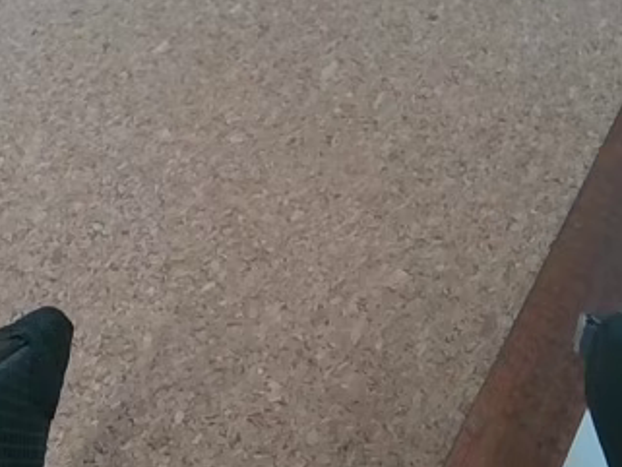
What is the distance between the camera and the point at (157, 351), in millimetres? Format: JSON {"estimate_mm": 150}
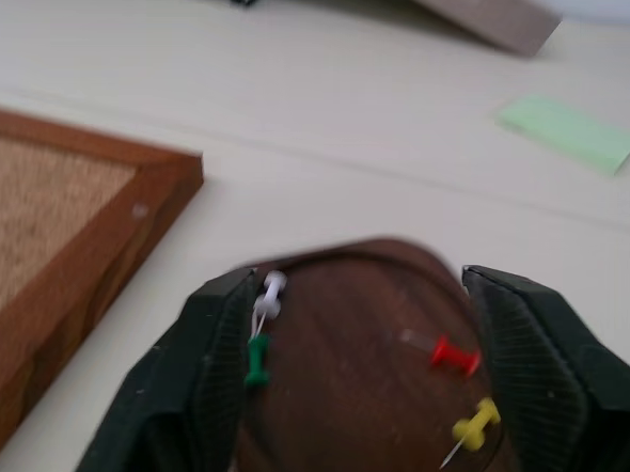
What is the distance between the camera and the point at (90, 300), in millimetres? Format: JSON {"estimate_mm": 129}
